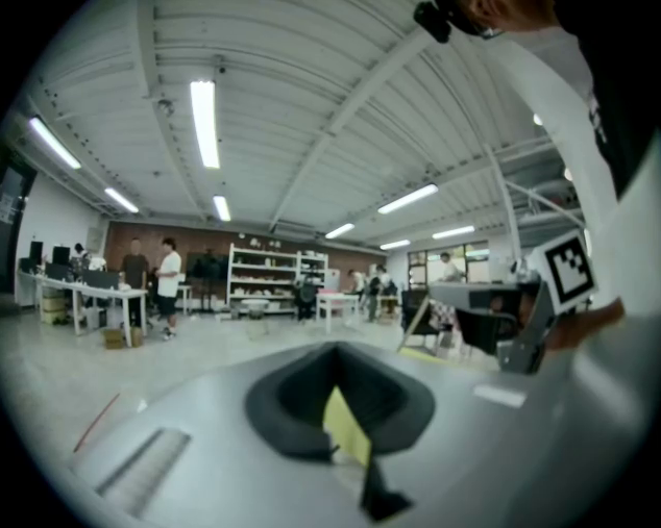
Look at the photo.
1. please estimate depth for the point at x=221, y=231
I'd estimate 3968mm.
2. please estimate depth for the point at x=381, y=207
I'd estimate 2841mm.
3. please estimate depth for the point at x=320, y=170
I'd estimate 2318mm.
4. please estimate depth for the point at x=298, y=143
I'd estimate 1745mm.
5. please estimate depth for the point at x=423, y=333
I'd estimate 1710mm.
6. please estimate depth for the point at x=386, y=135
I'd estimate 1547mm.
